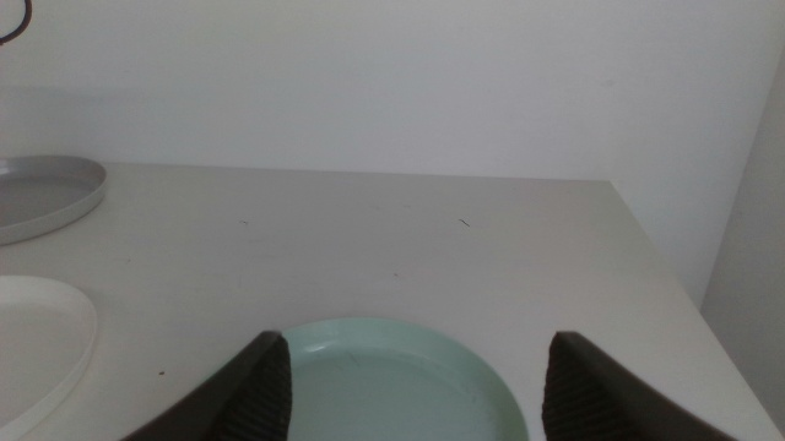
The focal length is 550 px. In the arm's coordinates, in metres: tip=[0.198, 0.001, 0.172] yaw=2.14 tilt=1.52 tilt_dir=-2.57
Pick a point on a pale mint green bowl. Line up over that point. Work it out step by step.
Pale mint green bowl: pixel (393, 380)
Spot straight below the gripper: below the image
Error right in the image ~ -0.011 m
Error up in the image ~ 0.181 m
Image right, in the arm's axes = (cos(yaw), sin(yaw)) = (cos(2.14), sin(2.14)) = (-0.539, 0.842)
Image up, in the arm's axes = (-sin(yaw), cos(yaw)) = (-0.842, -0.539)
Move = error right * image right + error up * image up = -0.011 * (-0.539, 0.842) + 0.181 * (-0.842, -0.539) = (-0.146, -0.107) m
Goal = tip + move = (0.198, 0.001) + (-0.146, -0.107) = (0.052, -0.106) m
Length of the move = sqrt((-0.146)**2 + (-0.107)**2) = 0.181 m
Lined up before the move (within 0.02 m)? 0.181 >= 0.02, so no
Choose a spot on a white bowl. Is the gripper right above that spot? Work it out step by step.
White bowl: pixel (36, 337)
Spot straight below the gripper: below the image
Error right in the image ~ -0.255 m
Error up in the image ~ 0.218 m
Image right, in the arm's axes = (cos(yaw), sin(yaw)) = (cos(2.14), sin(2.14)) = (-0.539, 0.842)
Image up, in the arm's axes = (-sin(yaw), cos(yaw)) = (-0.842, -0.539)
Move = error right * image right + error up * image up = -0.255 * (-0.539, 0.842) + 0.218 * (-0.842, -0.539) = (-0.046, -0.332) m
Goal = tip + move = (0.198, 0.001) + (-0.046, -0.332) = (0.152, -0.331) m
Length of the move = sqrt((-0.046)**2 + (-0.332)**2) = 0.335 m
Lined up (within 0.02 m)? 0.335 >= 0.02, so no
